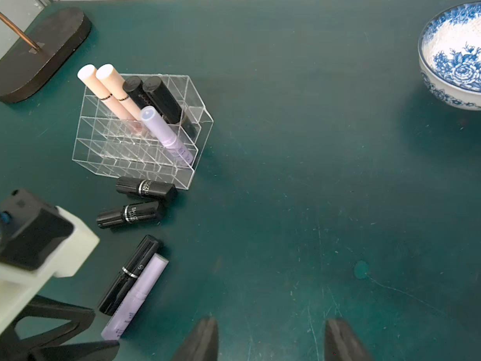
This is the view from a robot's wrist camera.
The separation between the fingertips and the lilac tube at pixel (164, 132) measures 232 millimetres.
